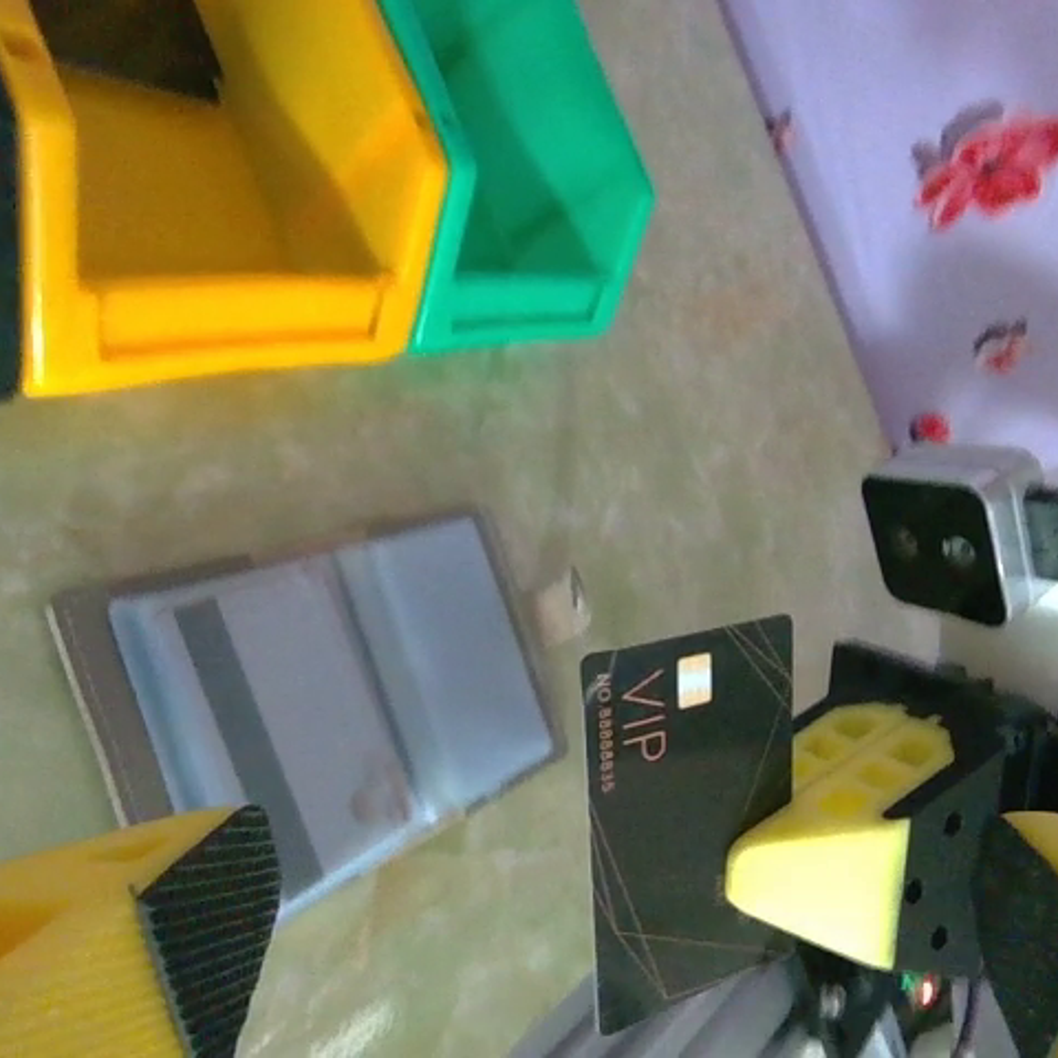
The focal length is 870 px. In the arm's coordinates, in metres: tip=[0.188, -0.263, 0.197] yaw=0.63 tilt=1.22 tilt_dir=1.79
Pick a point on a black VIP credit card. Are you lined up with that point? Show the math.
Black VIP credit card: at (691, 710)
Going straight down, the gripper lands at: (59, 905)
Offset right in the picture: about 0.069 m
Offset up in the picture: about 0.037 m
Picture right, in the arm's axes = (cos(yaw), sin(yaw)) = (cos(0.63), sin(0.63)) = (0.808, 0.589)
Picture up, in the arm's axes = (-sin(yaw), cos(yaw)) = (-0.589, 0.808)
Move = offset right * picture right + offset up * picture up = 0.069 * (0.808, 0.589) + 0.037 * (-0.589, 0.808) = (0.034, 0.071) m
New position = tip + move = (0.188, -0.263) + (0.034, 0.071) = (0.222, -0.192) m
Distance to move = sqrt(0.034^2 + 0.071^2) = 0.079 m
Lined up (within 0.02 m)? 0.079 >= 0.02, so no
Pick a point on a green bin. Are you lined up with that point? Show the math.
Green bin: at (549, 203)
Going straight down, the gripper lands at: (59, 905)
Offset right in the picture: about 0.093 m
Offset up in the picture: about 0.291 m
Picture right, in the arm's axes = (cos(yaw), sin(yaw)) = (cos(0.63), sin(0.63)) = (0.808, 0.589)
Picture up, in the arm's axes = (-sin(yaw), cos(yaw)) = (-0.589, 0.808)
Move = offset right * picture right + offset up * picture up = 0.093 * (0.808, 0.589) + 0.291 * (-0.589, 0.808) = (-0.096, 0.290) m
New position = tip + move = (0.188, -0.263) + (-0.096, 0.290) = (0.092, 0.027) m
Distance to move = sqrt((-0.096)^2 + 0.290^2) = 0.305 m
Lined up (within 0.02 m)? 0.305 >= 0.02, so no
